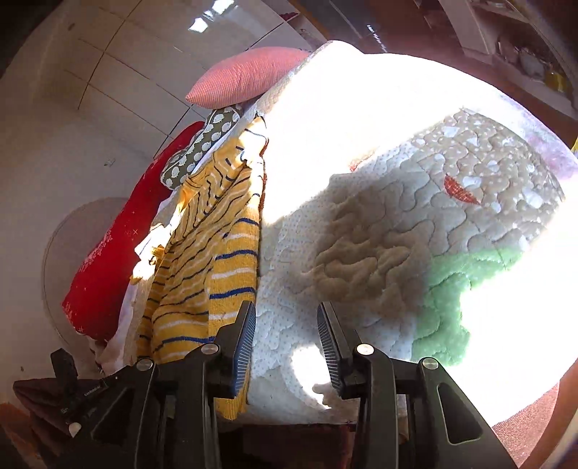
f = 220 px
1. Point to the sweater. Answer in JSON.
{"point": [217, 260]}
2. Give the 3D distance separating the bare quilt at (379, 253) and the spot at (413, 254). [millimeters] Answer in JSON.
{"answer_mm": 24}
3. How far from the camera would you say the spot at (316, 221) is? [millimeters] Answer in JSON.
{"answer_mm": 196}
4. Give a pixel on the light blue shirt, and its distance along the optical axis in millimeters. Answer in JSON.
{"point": null, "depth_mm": null}
